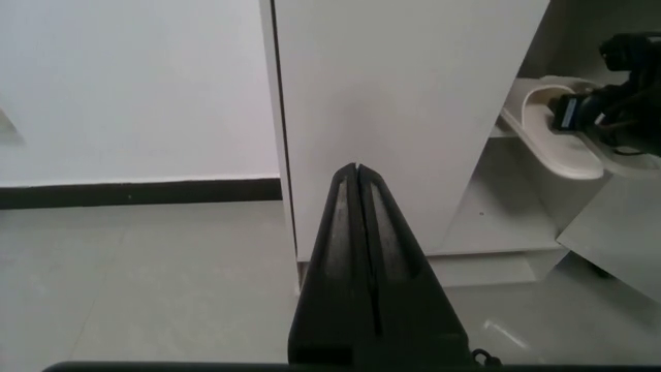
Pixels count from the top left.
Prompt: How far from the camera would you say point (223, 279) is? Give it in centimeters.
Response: ~72.7 cm.

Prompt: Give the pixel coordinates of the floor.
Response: (155, 279)

